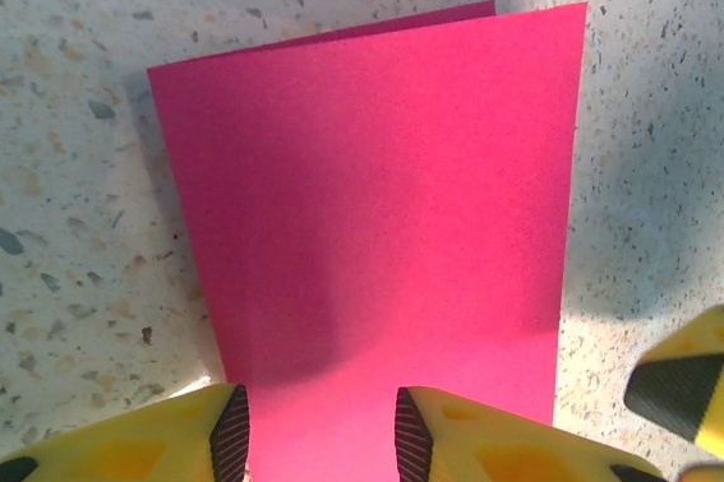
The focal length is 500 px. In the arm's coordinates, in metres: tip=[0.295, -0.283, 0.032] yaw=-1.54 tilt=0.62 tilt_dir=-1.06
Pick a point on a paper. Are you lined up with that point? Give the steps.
Paper: at (381, 214)
Spot straight below the gripper: (289, 378)
Offset right in the image ~ 0.019 m
Offset up in the image ~ 0.034 m
Image right, in the arm's axes = (cos(yaw), sin(yaw)) = (cos(-1.54), sin(-1.54)) = (0.031, -1.000)
Image up, in the arm's axes = (-sin(yaw), cos(yaw)) = (1.000, 0.031)
Move = offset right * image right + offset up * image up = 0.019 * (0.031, -1.000) + 0.034 * (1.000, 0.031) = (0.035, -0.018) m
Goal = tip + move = (0.295, -0.283) + (0.035, -0.018) = (0.330, -0.301) m
Length of the move = sqrt(0.035**2 + (-0.018)**2) = 0.039 m
Lined up (within 0.02 m)? 0.039 >= 0.02, so no
